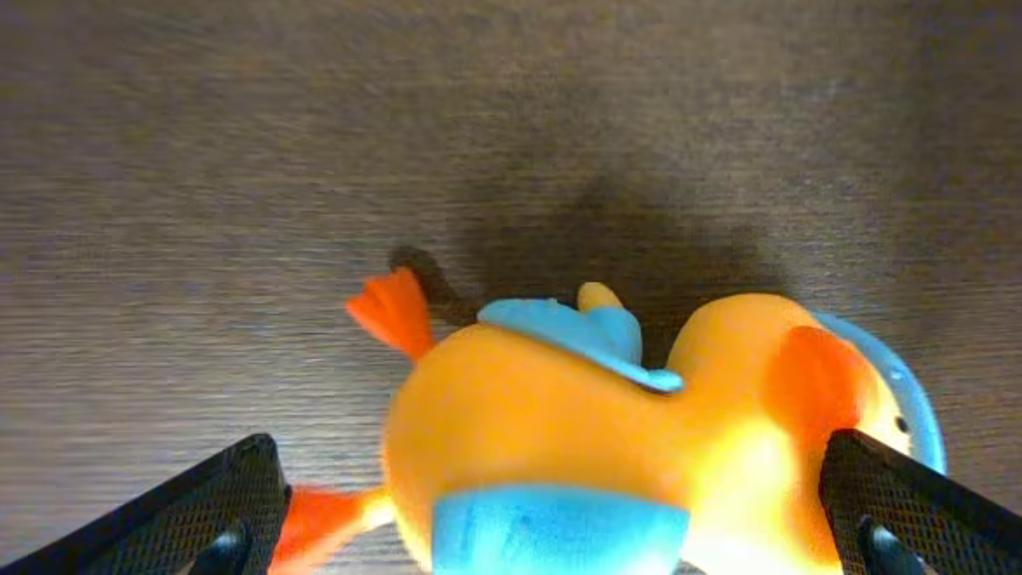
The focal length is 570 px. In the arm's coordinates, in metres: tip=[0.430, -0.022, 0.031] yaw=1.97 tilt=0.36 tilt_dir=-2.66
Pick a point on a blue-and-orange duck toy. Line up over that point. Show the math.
Blue-and-orange duck toy: pixel (578, 462)
Where the gripper would land: (553, 462)
Offset right in the picture ≈ 0.005 m
Offset up in the picture ≈ 0.002 m
Picture right, in the arm's axes = (cos(yaw), sin(yaw)) = (cos(1.97), sin(1.97)) = (-0.389, 0.921)
Picture up, in the arm's axes = (-sin(yaw), cos(yaw)) = (-0.921, -0.389)
Move = offset right × picture right + offset up × picture up = 0.005 × (-0.389, 0.921) + 0.002 × (-0.921, -0.389) = (-0.004, 0.004) m
New position = tip + move = (0.430, -0.022) + (-0.004, 0.004) = (0.426, -0.018) m
Length of the move = √((-0.004)² + 0.004²) = 0.006 m
Already lined up (within 0.02 m)? 0.006 < 0.02, so yes
